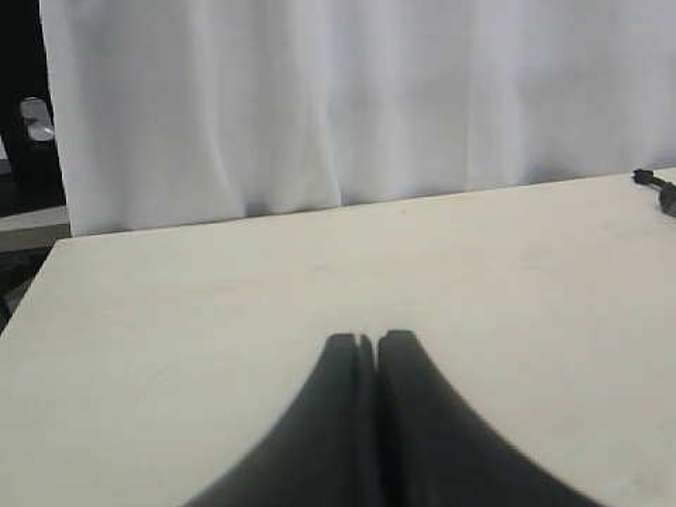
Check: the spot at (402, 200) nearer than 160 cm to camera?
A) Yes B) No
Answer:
A)
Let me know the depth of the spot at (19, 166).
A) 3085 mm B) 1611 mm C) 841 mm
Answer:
C)
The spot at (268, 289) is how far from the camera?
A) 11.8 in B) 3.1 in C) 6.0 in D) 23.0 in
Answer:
D)
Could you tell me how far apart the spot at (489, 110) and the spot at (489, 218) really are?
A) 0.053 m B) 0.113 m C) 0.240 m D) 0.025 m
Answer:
B)
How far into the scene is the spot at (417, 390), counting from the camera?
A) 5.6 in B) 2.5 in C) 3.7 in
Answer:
C)
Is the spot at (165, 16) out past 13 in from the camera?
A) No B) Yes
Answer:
B)
